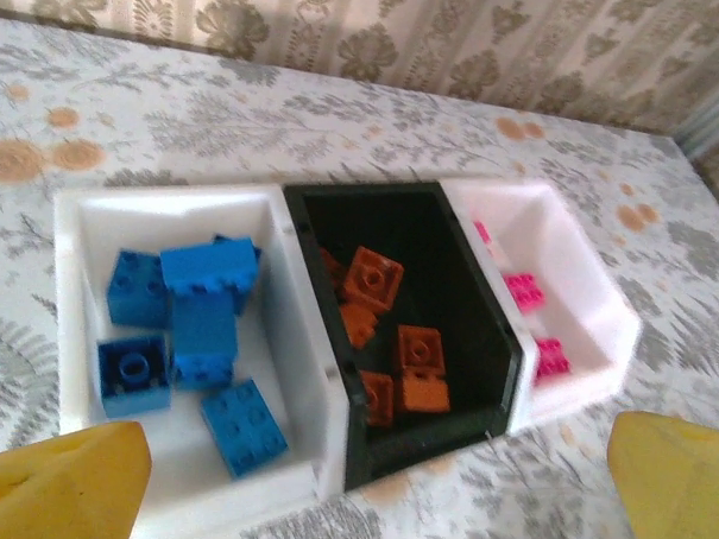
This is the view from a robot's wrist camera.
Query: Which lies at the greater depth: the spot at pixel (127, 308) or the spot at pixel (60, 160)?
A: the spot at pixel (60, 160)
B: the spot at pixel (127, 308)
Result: A
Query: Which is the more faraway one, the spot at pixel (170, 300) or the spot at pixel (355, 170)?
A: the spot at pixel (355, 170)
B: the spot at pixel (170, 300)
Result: A
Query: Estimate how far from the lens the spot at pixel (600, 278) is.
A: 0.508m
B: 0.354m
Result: B
